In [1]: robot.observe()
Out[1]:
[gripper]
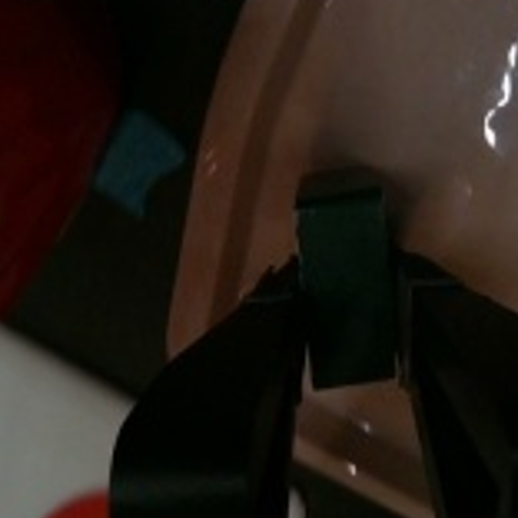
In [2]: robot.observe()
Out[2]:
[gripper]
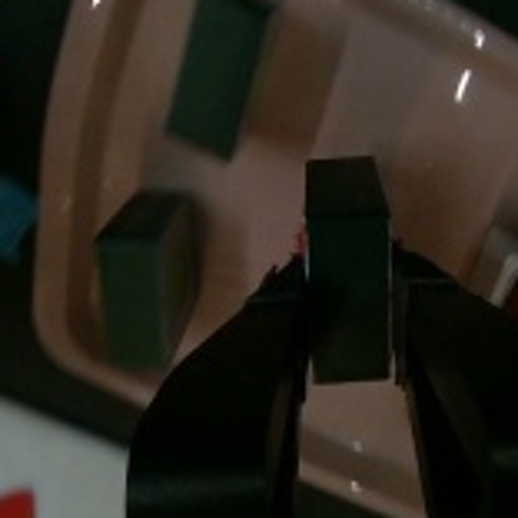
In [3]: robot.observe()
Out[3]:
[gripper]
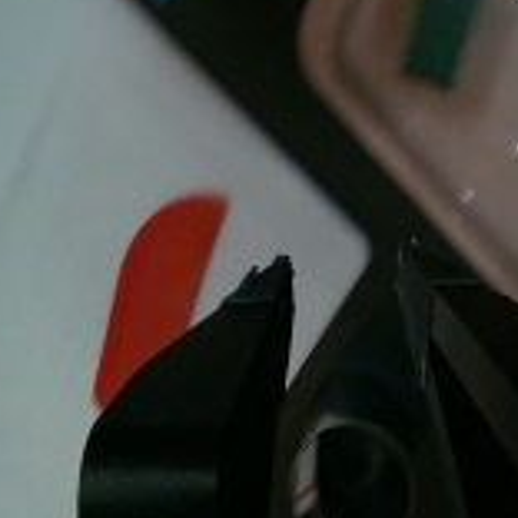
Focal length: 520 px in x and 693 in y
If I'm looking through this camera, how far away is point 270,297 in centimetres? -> 11.6
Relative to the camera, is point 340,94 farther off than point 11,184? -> no
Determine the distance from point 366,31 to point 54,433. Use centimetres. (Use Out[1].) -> 15.1
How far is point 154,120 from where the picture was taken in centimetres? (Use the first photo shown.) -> 16.3
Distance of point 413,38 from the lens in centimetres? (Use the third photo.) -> 17.4
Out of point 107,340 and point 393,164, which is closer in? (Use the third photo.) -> point 393,164
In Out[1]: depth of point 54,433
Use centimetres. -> 19.9
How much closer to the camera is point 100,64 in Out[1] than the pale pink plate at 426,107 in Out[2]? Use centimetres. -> 2.7
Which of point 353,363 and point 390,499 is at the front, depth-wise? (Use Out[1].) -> point 353,363
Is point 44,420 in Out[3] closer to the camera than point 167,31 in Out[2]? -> no
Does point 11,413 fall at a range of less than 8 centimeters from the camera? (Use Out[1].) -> no
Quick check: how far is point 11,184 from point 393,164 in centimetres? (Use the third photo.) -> 18.5
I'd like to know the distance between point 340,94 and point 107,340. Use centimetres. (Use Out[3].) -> 15.0
